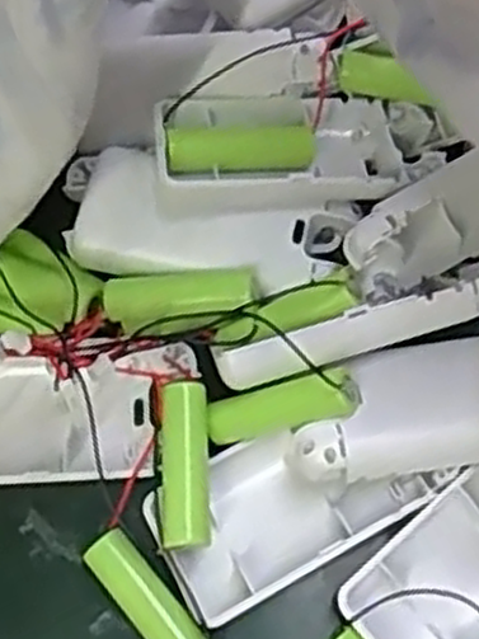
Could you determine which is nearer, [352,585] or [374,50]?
[352,585]

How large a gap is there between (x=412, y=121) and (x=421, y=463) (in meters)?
0.120

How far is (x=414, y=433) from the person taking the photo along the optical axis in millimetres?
296

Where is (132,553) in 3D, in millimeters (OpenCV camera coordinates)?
(-33, 72, 303)

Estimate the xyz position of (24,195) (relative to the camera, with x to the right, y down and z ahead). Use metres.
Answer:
(-0.059, -0.035, 0.263)

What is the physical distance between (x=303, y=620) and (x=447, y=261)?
0.411ft

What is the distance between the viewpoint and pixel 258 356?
0.288 m

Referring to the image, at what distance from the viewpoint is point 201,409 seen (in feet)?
0.999

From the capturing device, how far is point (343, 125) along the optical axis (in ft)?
1.108

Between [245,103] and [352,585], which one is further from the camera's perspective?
[245,103]

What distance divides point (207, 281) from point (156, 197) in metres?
0.037

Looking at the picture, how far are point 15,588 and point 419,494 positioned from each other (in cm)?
13.0

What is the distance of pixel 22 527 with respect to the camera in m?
0.315

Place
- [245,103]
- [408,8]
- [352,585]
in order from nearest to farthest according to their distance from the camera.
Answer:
[408,8] → [352,585] → [245,103]

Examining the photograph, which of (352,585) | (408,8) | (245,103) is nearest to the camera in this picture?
(408,8)

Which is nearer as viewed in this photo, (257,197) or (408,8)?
(408,8)

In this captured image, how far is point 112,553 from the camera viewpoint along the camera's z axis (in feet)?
0.993

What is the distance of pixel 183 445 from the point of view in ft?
0.975

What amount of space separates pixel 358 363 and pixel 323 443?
0.098 feet

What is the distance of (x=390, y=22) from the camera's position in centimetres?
25.0

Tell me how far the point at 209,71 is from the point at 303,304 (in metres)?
0.092

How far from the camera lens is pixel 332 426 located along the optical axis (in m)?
0.293

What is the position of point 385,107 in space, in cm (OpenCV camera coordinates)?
(5.2, -7.5, 33.3)
